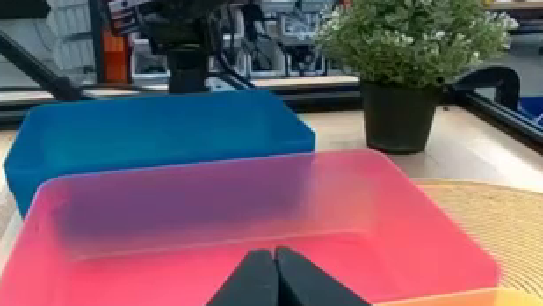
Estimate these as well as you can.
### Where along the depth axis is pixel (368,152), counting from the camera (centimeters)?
About 43.6 cm.

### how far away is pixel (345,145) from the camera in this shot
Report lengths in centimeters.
It's roughly 66.0 cm from the lens.

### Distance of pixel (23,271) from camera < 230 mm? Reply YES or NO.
NO.

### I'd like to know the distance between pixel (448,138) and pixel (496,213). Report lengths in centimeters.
approx 19.5 cm

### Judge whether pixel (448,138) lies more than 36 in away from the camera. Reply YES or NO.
NO.

